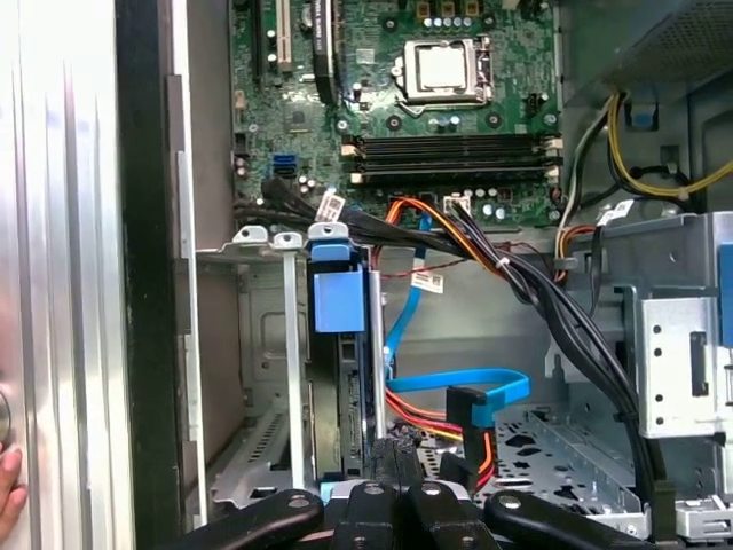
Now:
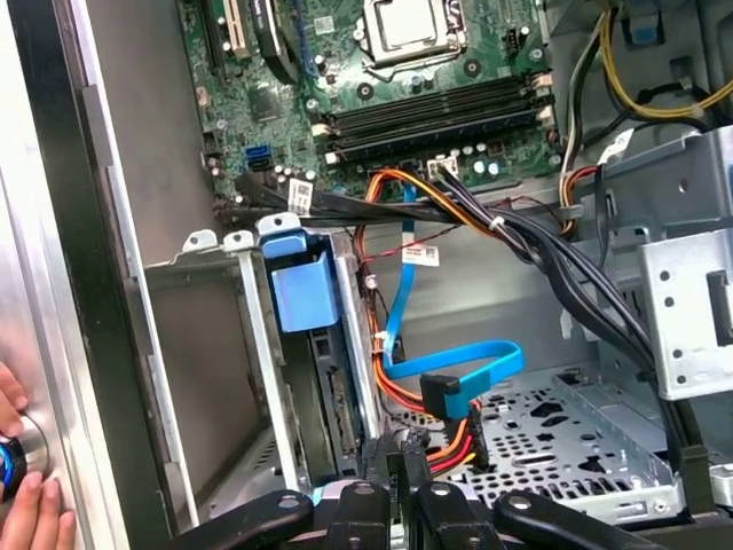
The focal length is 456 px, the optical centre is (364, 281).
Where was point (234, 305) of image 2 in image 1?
[234, 301]
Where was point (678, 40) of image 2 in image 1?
[669, 130]
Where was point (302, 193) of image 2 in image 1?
[333, 206]
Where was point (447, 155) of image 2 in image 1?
[461, 194]
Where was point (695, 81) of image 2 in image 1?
[679, 168]
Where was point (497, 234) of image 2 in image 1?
[502, 273]
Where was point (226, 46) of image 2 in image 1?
[271, 57]
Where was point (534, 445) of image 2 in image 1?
[511, 470]
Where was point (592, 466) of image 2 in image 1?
[565, 494]
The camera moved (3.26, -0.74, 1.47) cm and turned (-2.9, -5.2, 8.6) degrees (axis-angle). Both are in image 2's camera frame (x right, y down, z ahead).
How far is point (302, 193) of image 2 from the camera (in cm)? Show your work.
Match in image 1: (333, 206)
Lens distortion: small
Corrected for the turn = (333, 206) rotated by (2.9, 5.2, -8.6) degrees = (362, 185)
Disparity in x = 362 − 302 = 60 px
Pixels from centre = 362 − 364 = -2 px
Depth = (focal length × move right − pixels from centre × move ahead) ÷ disparity = (456 × 3.26 − (-2) × 1.47) ÷ 60 = (1486.56 − (-2.94)) ÷ 60 = 1489.5 ÷ 60 = 24.8 cm
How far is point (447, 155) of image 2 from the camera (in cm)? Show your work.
Match in image 1: (461, 194)
Lens distortion: small
Corrected for the turn = (461, 194) rotated by (2.9, 5.2, -8.6) degrees = (490, 150)
Disparity in x = 490 − 447 = 43 px
Pixels from centre = 490 − 364 = 126 px
Depth = (focal length × move right − pixels from centre × move ahead) ÷ disparity = (456 × 3.26 − 126 × 1.47) ÷ 43 = (1486.56 − 185.22) ÷ 43 = 1301.34 ÷ 43 = 30.3 cm
